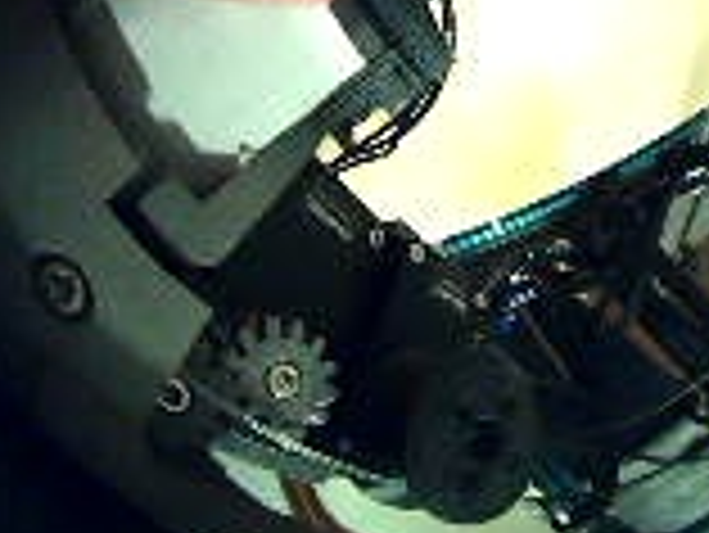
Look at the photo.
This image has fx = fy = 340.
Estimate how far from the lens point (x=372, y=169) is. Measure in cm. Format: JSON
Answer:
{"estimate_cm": 16.0}
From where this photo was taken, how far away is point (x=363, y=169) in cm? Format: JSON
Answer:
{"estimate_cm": 16.0}
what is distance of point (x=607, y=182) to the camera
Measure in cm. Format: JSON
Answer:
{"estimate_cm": 28.5}
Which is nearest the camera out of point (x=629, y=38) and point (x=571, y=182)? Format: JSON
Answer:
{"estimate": "point (x=629, y=38)"}
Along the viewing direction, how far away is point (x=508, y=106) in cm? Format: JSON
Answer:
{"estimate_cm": 13.7}
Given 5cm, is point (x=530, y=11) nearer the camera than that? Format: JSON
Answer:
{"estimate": false}
